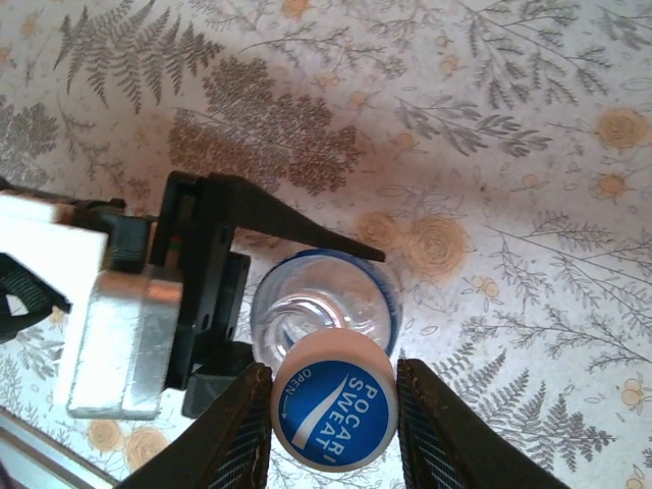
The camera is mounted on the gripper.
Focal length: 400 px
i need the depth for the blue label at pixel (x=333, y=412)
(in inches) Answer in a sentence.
In camera coordinates, the blue label at pixel (x=333, y=412) has a depth of 3.4 inches.
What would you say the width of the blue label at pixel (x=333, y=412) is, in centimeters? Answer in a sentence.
The estimated width of the blue label at pixel (x=333, y=412) is 2.4 centimeters.
